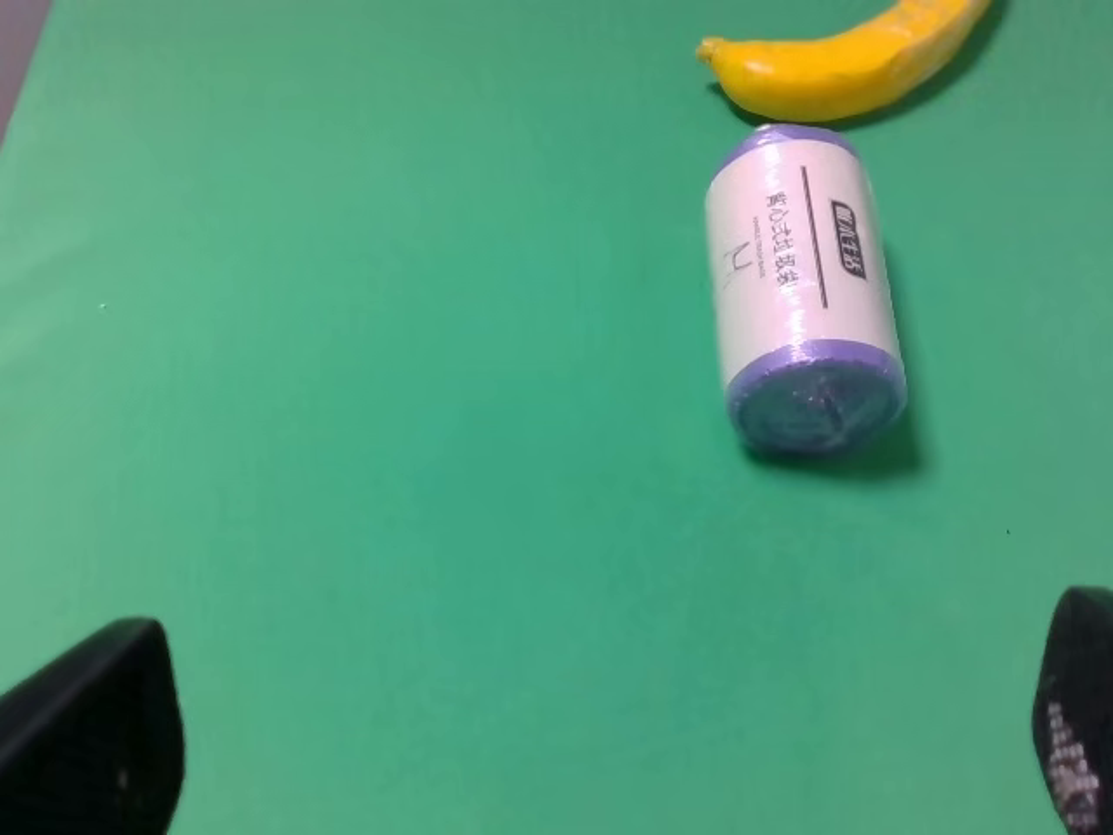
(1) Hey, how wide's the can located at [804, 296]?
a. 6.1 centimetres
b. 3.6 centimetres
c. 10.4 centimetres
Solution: a.
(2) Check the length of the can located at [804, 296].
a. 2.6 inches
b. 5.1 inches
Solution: b.
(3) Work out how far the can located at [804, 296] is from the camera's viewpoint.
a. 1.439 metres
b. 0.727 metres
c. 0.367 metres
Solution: c.
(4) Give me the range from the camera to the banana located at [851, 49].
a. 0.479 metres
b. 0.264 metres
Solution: a.
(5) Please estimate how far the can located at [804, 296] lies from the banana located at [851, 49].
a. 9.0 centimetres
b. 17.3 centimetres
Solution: b.
